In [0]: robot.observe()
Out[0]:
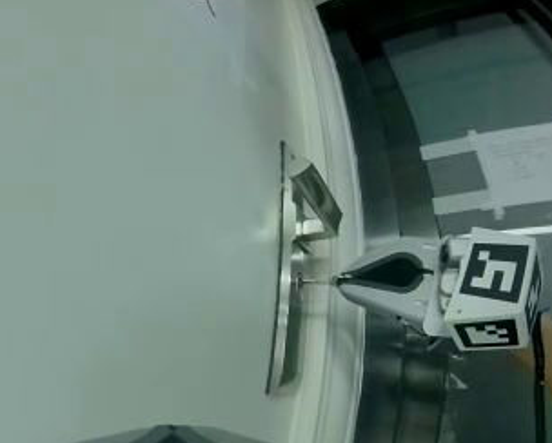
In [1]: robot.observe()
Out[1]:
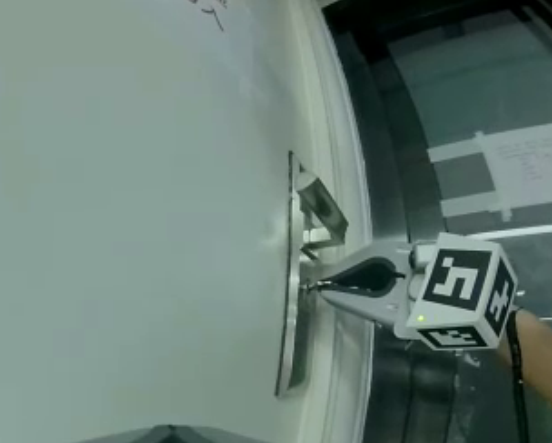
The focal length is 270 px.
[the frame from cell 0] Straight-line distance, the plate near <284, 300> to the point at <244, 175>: 14.6 cm.
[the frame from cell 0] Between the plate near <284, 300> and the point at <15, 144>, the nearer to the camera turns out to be the point at <15, 144>.
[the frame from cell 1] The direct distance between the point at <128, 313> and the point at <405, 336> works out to 25.1 cm.
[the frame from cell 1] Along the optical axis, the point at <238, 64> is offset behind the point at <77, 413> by 26.9 cm.
